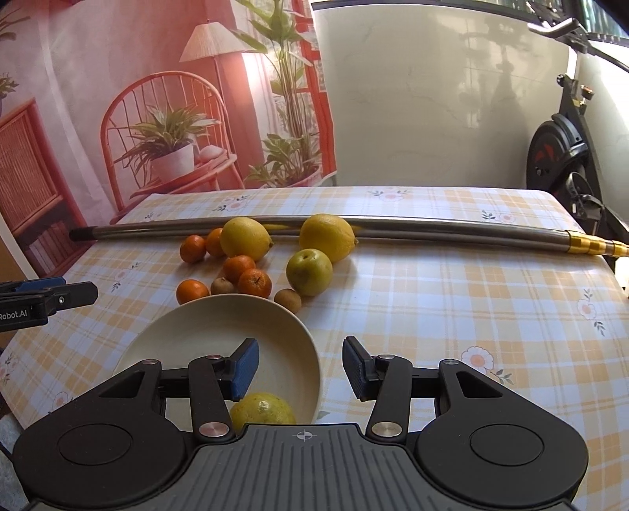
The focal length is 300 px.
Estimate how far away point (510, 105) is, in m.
0.931
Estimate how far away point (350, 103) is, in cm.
116.9
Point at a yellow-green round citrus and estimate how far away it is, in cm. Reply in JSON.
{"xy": [262, 409], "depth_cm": 17.1}
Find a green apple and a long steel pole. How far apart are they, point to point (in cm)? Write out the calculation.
Green apple: pixel (309, 272), depth: about 28.0 cm
Long steel pole: pixel (433, 230), depth: about 32.3 cm
Offset across the image: about 15.8 cm
Depth offset = 32.3 - 28.0 = 4.3 cm
Total distance = sqrt(offset across the image^2 + depth offset^2) = sqrt(15.8^2 + 4.3^2) = 16.4 cm
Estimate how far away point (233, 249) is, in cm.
33.9
